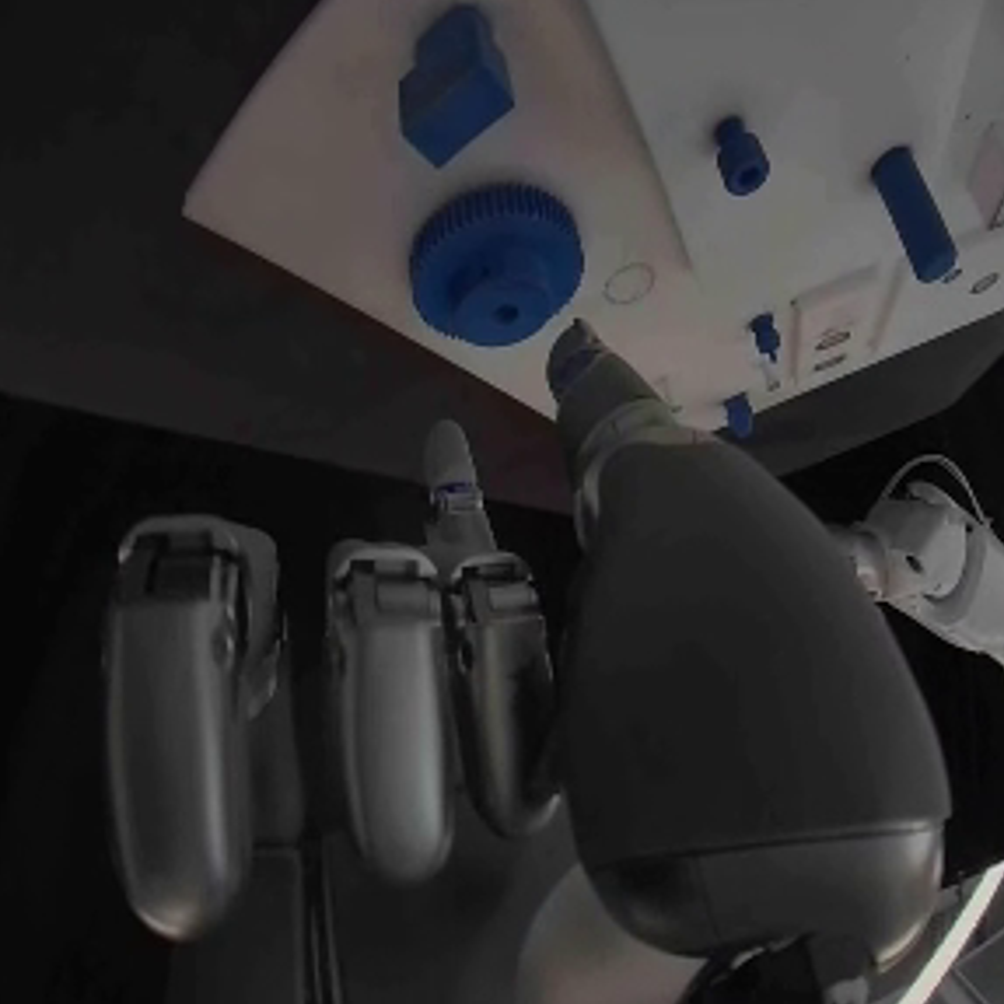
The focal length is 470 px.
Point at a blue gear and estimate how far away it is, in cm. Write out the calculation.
Pixel: (488, 271)
Edge pixels: (496, 187), (496, 344)
Size in pixels = 344 − 187 = 157 px
Physical size ≈ 4.6 cm
Distance = focal length × physical size / size in pixels = 470 × 4.6 / 157 = 13.8 cm
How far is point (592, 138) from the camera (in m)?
0.124
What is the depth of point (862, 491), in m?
1.169
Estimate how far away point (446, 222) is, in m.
0.130
